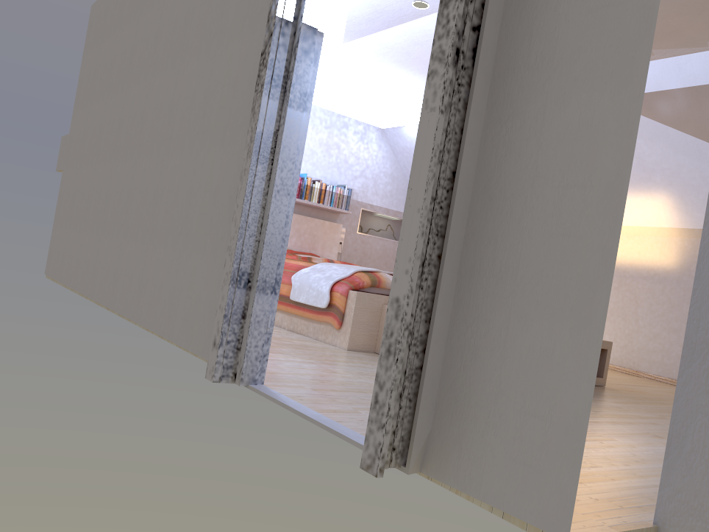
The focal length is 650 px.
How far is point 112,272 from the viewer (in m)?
4.06

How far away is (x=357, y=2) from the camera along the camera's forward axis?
469 cm

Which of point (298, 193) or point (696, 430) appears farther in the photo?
point (298, 193)

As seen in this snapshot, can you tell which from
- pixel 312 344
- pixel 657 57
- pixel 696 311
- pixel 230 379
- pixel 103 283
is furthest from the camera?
pixel 657 57

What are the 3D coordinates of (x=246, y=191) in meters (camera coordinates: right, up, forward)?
(-0.38, 0.26, 2.31)

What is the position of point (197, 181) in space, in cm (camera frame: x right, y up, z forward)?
(-76, 41, 315)

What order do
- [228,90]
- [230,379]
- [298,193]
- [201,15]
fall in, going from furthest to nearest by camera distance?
1. [298,193]
2. [201,15]
3. [228,90]
4. [230,379]

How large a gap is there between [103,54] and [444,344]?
177 inches

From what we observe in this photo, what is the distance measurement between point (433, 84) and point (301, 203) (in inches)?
216

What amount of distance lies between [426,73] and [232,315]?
4279mm

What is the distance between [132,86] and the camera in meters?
4.31

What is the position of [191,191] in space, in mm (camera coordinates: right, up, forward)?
(-797, 363, 3193)

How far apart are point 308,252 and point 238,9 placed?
4.21 meters

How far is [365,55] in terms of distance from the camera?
578 centimetres

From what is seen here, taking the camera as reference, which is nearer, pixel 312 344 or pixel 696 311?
pixel 696 311

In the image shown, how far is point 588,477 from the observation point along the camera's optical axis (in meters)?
1.85

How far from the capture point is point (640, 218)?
574 centimetres

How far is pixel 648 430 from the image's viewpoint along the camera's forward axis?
287cm

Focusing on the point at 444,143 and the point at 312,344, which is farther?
the point at 312,344

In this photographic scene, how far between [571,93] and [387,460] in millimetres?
962

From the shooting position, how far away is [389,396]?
152cm

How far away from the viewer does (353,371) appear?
10.1 ft

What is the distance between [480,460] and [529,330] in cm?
33
